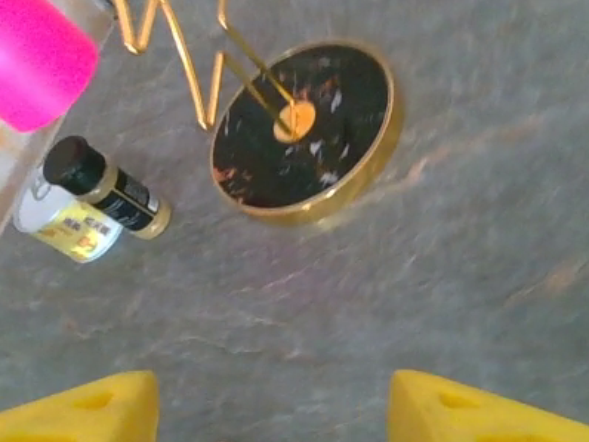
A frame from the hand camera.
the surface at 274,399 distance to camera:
35.9 cm.
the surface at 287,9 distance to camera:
53.7 cm.
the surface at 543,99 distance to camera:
35.9 cm.
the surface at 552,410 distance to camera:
28.3 cm.
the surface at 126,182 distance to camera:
44.4 cm.
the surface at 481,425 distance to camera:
7.5 cm.
